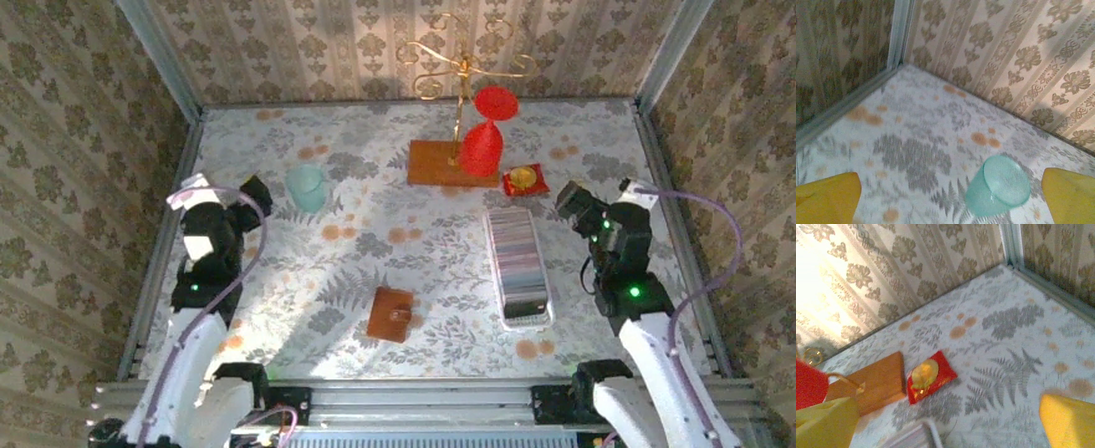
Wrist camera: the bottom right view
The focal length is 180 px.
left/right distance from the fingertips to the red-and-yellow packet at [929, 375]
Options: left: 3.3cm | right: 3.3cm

left: 3.3cm

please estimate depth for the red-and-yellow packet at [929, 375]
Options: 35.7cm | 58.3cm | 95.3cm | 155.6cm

35.7cm

